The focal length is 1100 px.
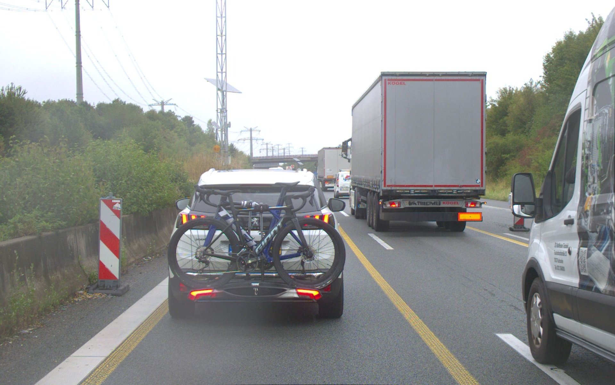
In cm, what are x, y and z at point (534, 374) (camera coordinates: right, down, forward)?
(177, 142, 848)

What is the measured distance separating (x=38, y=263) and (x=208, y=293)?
2679 millimetres

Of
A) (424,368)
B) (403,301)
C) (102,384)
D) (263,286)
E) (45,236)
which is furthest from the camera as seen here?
(403,301)

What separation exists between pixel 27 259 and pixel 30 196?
11.5ft

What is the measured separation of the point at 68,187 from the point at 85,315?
8.93 feet

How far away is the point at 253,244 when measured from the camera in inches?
402

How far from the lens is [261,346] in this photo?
982 centimetres

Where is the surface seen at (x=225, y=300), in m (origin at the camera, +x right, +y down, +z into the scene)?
(-0.73, 1.00, 9.92)

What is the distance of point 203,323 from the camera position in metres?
9.98

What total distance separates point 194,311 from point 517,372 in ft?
10.0

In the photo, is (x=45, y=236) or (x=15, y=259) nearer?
(x=15, y=259)

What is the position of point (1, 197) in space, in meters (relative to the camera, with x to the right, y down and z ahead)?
(-3.56, 0.10, 12.85)

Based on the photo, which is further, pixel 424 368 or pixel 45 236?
pixel 45 236

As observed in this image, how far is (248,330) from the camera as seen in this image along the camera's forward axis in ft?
33.2

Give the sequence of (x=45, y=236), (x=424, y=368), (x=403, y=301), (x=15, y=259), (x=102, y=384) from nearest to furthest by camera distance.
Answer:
(x=102, y=384) < (x=424, y=368) < (x=15, y=259) < (x=45, y=236) < (x=403, y=301)

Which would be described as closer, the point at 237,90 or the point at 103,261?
the point at 103,261

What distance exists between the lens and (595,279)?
7.27 m

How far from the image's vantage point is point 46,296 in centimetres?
1163

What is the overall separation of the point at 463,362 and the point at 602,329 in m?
2.24

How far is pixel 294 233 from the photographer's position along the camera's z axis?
9948mm

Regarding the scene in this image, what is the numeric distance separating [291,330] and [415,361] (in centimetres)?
165

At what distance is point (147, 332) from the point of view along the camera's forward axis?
10.6 meters

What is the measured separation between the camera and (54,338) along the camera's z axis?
1015 cm
